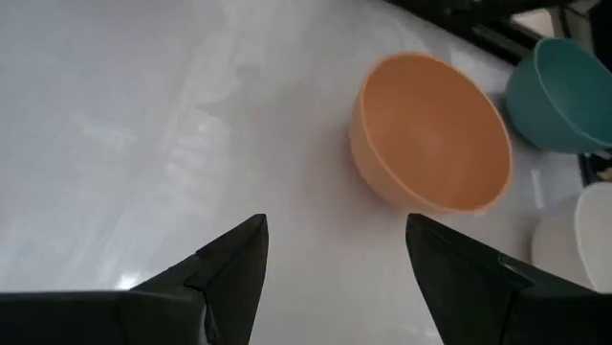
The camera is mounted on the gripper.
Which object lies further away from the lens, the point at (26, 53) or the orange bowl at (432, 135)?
orange bowl at (432, 135)
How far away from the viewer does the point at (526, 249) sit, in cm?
33.8
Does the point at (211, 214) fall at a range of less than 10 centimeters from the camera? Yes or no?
No
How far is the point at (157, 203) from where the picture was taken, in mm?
225
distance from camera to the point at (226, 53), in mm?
299
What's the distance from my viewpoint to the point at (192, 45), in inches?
11.4
